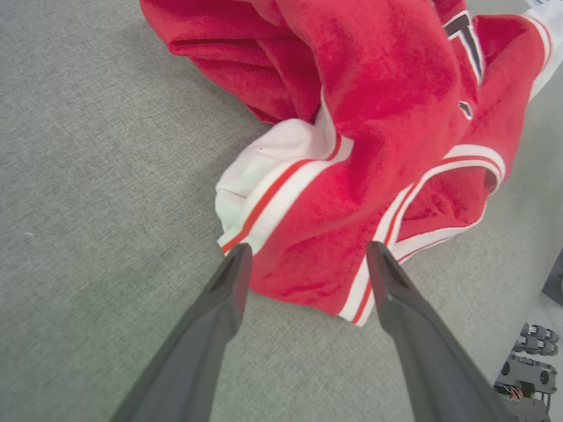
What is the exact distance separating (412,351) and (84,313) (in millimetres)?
156

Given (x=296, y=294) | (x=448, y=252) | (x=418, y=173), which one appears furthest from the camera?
(x=448, y=252)

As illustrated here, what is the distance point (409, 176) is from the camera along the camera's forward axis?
0.131m

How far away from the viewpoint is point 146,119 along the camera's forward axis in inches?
7.32

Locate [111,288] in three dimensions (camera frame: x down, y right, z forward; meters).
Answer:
(0.040, -0.088, 0.158)

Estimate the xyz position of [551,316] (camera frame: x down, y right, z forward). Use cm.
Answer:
(28.7, 72.1, 68.3)

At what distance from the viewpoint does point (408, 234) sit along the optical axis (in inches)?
7.50

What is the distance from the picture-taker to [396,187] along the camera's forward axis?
131mm

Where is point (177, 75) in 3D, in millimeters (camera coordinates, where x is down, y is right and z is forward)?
(-92, -70, 199)

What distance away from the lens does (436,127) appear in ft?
0.395

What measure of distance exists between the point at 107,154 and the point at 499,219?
0.320 m

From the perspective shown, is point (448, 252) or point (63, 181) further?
point (448, 252)

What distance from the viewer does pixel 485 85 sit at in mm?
186

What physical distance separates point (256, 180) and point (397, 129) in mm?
71

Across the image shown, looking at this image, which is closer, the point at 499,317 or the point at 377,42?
the point at 377,42

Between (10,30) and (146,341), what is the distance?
215 mm

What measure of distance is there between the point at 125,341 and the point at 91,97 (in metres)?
0.144

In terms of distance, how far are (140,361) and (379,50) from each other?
18.3 centimetres

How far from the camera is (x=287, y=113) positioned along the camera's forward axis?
0.566 ft

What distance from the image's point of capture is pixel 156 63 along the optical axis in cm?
19.9

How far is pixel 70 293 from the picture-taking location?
154mm

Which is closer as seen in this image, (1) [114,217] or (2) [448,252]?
(1) [114,217]

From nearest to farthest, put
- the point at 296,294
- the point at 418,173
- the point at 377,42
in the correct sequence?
the point at 377,42 < the point at 418,173 < the point at 296,294
